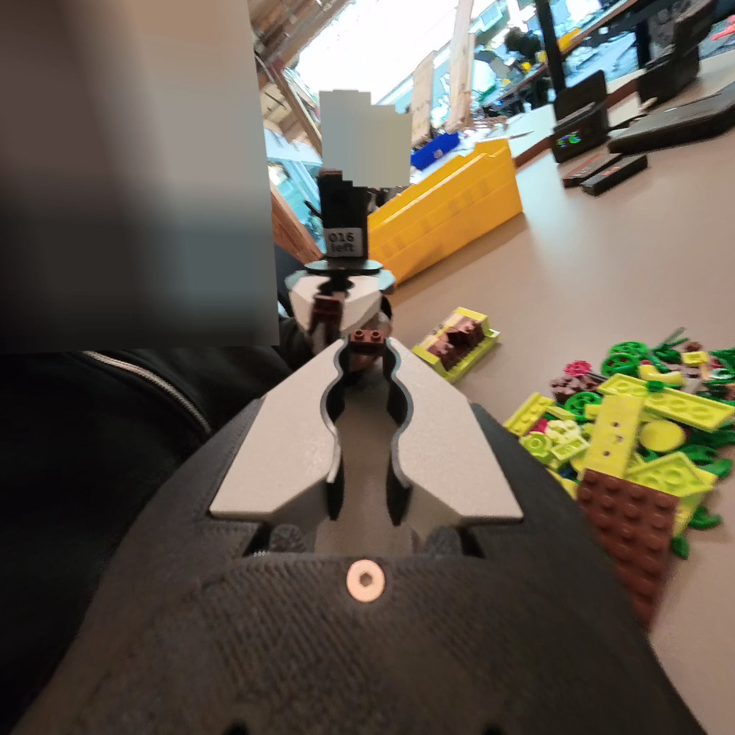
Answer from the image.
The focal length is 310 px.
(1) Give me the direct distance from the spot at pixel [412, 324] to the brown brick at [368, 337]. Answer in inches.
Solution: approx. 10.3 in
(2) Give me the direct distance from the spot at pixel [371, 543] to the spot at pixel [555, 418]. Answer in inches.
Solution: approx. 5.4 in
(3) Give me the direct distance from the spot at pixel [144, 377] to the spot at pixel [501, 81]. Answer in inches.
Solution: approx. 199.4 in
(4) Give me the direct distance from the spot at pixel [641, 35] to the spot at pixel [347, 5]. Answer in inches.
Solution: approx. 162.6 in
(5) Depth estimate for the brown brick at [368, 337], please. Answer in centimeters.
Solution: approx. 14.4 cm
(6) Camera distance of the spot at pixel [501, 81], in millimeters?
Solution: approx. 3606 mm
